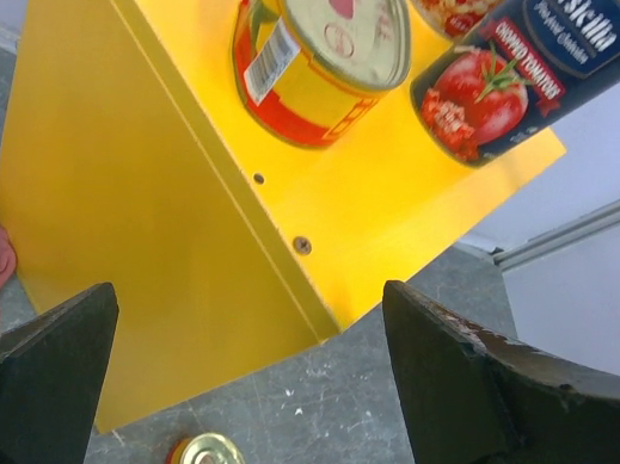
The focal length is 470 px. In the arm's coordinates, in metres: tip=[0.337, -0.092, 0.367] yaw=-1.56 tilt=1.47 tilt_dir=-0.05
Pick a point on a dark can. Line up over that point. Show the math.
Dark can: pixel (551, 48)
Spot straight below the gripper: (43, 442)
Error right in the image ≈ 0.132 m
Error up in the image ≈ 0.135 m
Image right, in the arm's axes = (cos(yaw), sin(yaw)) = (cos(-1.56), sin(-1.56)) = (0.011, -1.000)
Image up, in the arm's axes = (-sin(yaw), cos(yaw)) = (1.000, 0.011)
Move = error right · image right + error up · image up = 0.132 · (0.011, -1.000) + 0.135 · (1.000, 0.011) = (0.136, -0.131) m
Goal = tip + move = (0.337, -0.092) + (0.136, -0.131) = (0.473, -0.223) m
Distance to move = √(0.136² + (-0.131)²) = 0.189 m
Lined up before the move (within 0.02 m)? 0.189 ≥ 0.02, so no
